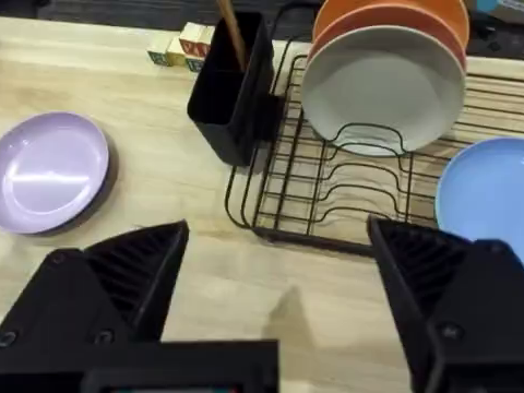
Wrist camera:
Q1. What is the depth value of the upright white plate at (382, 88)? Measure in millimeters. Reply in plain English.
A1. The upright white plate at (382, 88) lies at roughly 453 mm from the camera.

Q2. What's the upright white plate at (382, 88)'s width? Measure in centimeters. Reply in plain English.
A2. The upright white plate at (382, 88) is approximately 17.2 cm in width.

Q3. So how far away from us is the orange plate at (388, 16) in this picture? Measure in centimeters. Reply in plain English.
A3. The camera sees the orange plate at (388, 16) at a depth of 39.1 cm.

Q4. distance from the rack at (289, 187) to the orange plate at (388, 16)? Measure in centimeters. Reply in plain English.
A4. As the crow flies, the rack at (289, 187) to the orange plate at (388, 16) is 22.2 cm.

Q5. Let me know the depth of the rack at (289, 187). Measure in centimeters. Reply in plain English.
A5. Measured from the camera, the rack at (289, 187) is 50.6 cm away.

